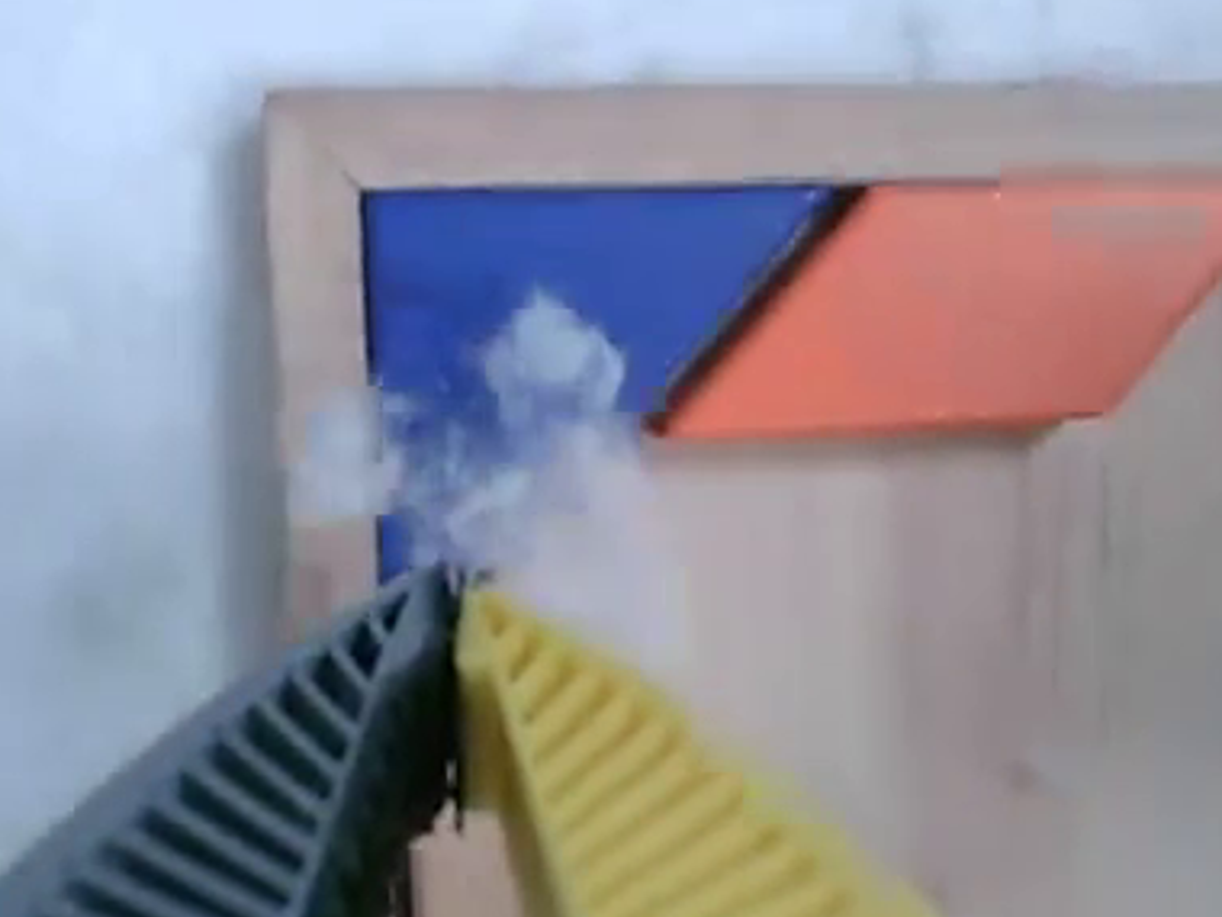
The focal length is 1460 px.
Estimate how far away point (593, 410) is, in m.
0.142
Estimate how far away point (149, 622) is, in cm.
14.0
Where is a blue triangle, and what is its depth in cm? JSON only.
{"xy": [570, 246], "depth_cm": 14.0}
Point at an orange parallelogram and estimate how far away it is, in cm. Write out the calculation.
Position in the image: (972, 307)
Endpoints: (973, 183), (982, 434)
Size in pixels = √((982 − 973)² + (434 − 183)²) = 251 px
Physical size ≈ 2.5 cm
Depth = focal length × physical size / size in pixels = 1460 × 2.5 / 251 = 14.5 cm
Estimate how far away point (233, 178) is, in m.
0.141
